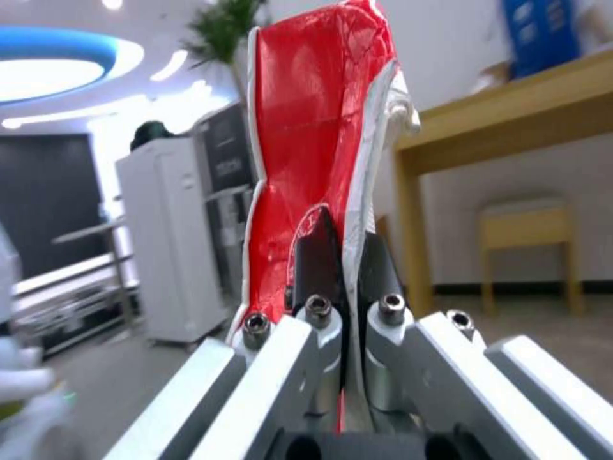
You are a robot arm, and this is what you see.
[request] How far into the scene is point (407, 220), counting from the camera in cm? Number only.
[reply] 146
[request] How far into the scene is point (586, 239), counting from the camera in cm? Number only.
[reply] 142
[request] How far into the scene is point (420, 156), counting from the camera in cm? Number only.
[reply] 154
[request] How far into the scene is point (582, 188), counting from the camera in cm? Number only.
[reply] 141
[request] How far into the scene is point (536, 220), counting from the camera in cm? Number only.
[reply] 131
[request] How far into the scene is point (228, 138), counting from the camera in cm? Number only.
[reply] 289
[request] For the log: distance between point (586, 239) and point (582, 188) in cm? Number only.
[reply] 18
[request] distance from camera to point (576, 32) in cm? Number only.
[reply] 108
